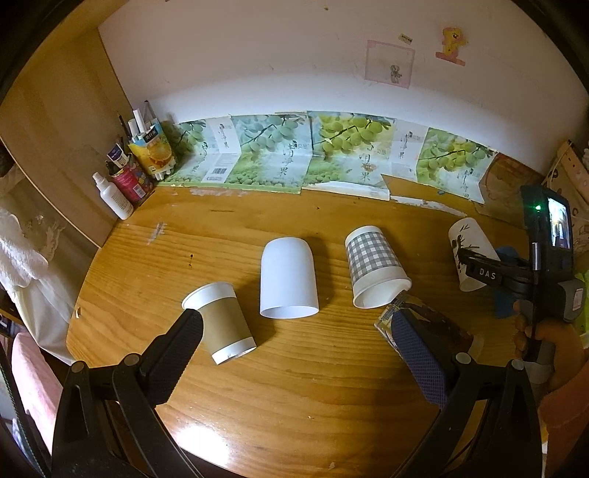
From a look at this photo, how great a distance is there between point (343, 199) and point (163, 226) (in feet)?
1.094

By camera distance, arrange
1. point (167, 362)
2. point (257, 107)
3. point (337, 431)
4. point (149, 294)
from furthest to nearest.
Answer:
point (257, 107), point (149, 294), point (337, 431), point (167, 362)

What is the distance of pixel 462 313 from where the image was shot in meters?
0.245

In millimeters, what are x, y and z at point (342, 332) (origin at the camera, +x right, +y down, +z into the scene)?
(59, 106, 258)

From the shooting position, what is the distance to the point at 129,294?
314 mm

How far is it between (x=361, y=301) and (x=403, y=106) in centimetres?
30.9

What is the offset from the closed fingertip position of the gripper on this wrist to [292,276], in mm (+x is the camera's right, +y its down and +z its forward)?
(-3, -2, 115)

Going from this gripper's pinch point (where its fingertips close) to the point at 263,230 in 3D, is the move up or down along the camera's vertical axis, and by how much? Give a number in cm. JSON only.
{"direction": "up", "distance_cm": 5.9}

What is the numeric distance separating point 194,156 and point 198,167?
0.053 metres

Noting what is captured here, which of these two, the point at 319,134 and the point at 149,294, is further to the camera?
the point at 319,134

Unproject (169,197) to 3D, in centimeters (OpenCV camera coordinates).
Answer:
(-26.5, -10.3, 42.0)

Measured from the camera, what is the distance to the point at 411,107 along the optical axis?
0.281 metres

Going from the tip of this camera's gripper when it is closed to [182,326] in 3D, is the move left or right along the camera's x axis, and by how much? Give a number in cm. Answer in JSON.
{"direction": "left", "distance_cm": 5.1}

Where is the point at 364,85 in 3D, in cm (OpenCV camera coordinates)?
(10.9, -25.1, 27.5)

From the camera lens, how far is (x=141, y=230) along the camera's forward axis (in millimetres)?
384

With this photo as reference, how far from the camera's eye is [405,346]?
87 mm

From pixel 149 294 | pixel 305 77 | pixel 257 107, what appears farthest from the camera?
pixel 257 107

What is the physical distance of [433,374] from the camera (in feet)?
0.205

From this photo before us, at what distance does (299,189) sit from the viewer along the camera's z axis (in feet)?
1.253

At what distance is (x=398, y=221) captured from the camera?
331mm

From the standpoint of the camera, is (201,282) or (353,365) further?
(201,282)

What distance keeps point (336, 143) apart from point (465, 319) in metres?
0.371

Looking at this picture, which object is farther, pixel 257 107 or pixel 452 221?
pixel 257 107

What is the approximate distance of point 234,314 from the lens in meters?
0.236

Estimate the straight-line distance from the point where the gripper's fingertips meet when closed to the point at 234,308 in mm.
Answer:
136

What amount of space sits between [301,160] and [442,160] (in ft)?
0.918

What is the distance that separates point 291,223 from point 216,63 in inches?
12.49
